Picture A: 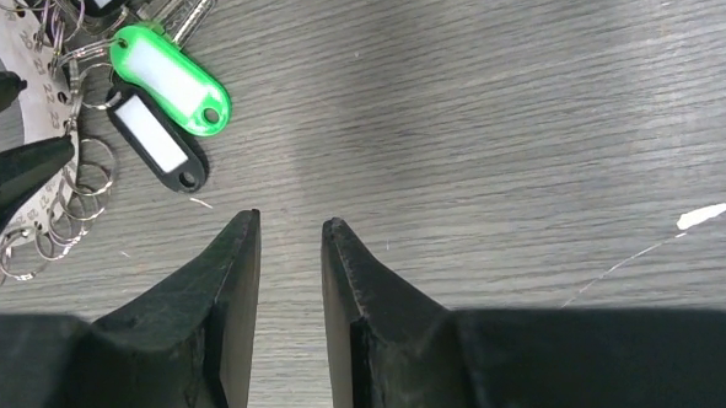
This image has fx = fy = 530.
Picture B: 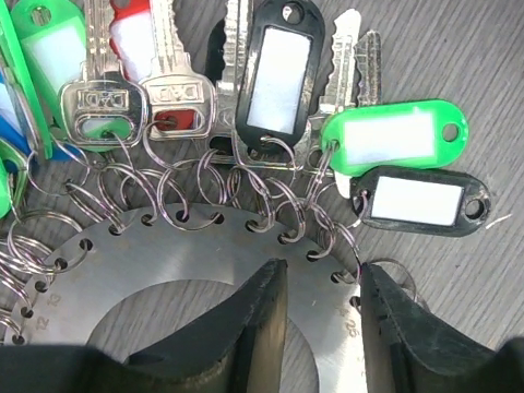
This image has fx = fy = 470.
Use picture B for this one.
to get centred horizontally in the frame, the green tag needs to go left.
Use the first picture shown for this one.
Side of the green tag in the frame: left.
